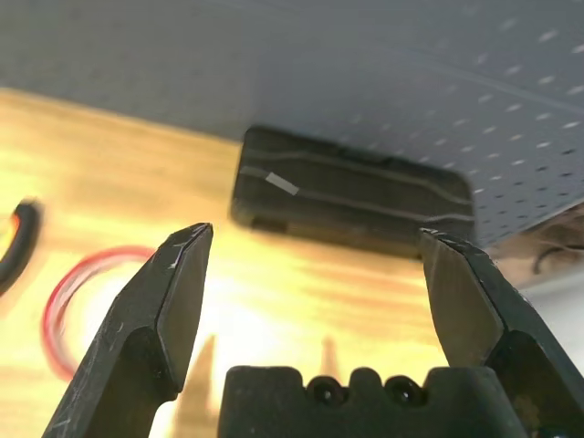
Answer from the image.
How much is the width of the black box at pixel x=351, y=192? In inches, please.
3.2 in.
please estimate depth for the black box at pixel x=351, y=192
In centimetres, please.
28.0 cm.
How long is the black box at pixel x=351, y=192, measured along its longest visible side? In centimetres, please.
19.4 cm.
